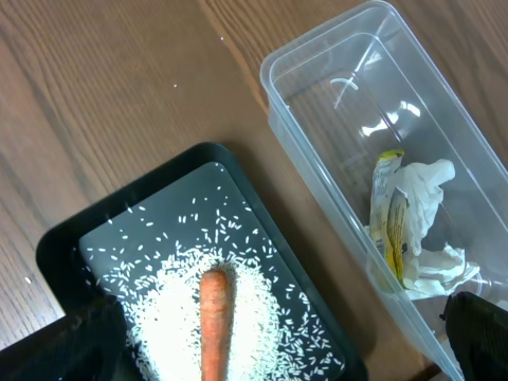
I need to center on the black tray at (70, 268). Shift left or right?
Left.

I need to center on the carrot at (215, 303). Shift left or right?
Left.

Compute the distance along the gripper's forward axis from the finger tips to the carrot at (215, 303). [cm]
16.4 cm.

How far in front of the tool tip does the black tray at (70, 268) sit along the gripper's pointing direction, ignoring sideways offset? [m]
0.183 m.

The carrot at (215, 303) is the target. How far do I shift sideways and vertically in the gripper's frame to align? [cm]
Left: 6.0 cm, down: 15.6 cm.

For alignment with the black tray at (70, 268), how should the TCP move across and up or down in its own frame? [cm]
Left: 19.8 cm, down: 13.3 cm.

